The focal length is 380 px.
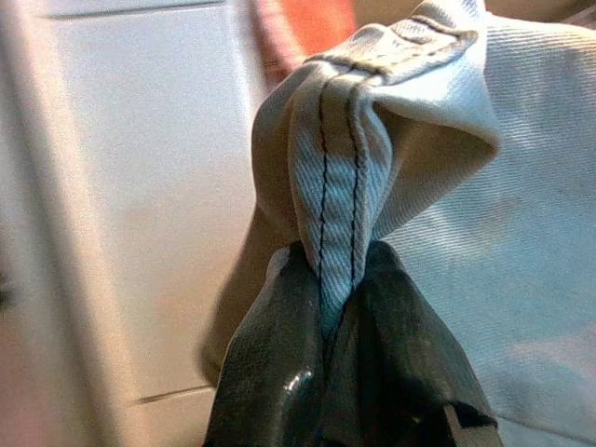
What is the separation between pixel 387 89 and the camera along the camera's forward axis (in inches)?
2.64

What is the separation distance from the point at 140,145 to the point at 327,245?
244 mm

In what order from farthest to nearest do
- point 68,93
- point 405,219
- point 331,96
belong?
1. point 68,93
2. point 405,219
3. point 331,96

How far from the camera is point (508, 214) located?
115 mm

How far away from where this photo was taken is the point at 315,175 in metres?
0.069

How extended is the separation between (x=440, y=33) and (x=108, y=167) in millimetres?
254

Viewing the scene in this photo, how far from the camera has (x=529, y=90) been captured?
4.33 inches

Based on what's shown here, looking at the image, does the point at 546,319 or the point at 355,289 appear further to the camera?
the point at 546,319

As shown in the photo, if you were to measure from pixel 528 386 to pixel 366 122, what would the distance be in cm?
9.9

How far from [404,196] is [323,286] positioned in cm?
3.1

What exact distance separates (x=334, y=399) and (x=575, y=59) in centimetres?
11.6

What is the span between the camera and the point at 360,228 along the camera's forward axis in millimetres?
71

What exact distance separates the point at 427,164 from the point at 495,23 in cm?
5.0

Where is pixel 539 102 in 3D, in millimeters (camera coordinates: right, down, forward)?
(71, -36, 112)

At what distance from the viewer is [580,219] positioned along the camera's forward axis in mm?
119

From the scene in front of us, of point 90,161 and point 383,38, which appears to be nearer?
point 383,38

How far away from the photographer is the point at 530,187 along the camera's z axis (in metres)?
0.116

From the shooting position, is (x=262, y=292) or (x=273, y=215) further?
(x=273, y=215)

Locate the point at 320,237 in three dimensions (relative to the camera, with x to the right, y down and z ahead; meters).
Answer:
(0.004, 0.002, 0.072)

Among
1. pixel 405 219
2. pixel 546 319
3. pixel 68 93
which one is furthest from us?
pixel 68 93

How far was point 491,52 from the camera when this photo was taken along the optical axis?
103 mm

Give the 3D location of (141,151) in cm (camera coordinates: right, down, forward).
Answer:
(-11.7, -5.3, 27.6)

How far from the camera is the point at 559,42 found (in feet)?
0.351
